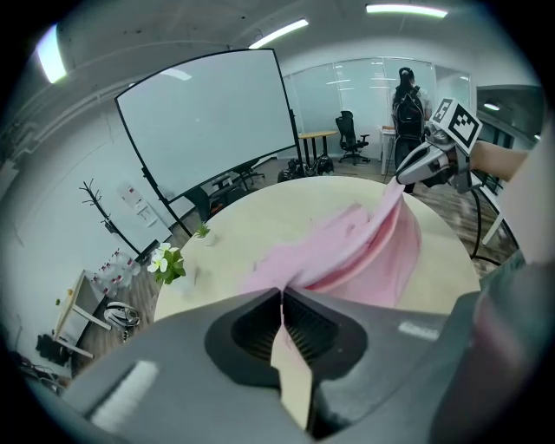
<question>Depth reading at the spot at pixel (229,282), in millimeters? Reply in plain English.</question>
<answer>The spot at pixel (229,282) has a depth from the camera of 318 mm.</answer>
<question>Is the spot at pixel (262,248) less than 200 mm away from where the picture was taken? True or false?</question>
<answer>false</answer>
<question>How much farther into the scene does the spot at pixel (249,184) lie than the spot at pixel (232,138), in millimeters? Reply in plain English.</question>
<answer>From the camera, the spot at pixel (249,184) is more distant than the spot at pixel (232,138) by 2065 mm.</answer>
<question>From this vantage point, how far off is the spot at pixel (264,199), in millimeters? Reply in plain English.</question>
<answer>From where the picture was taken, the spot at pixel (264,199) is about 611 mm away.</answer>
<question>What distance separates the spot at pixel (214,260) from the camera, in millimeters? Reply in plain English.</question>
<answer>The depth of the spot at pixel (214,260) is 390 mm.</answer>
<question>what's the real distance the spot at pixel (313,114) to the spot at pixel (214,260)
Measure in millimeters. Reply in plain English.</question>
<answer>Measured point to point, the spot at pixel (313,114) and the spot at pixel (214,260) are 3865 mm apart.</answer>
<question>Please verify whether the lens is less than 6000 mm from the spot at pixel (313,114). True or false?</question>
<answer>true</answer>
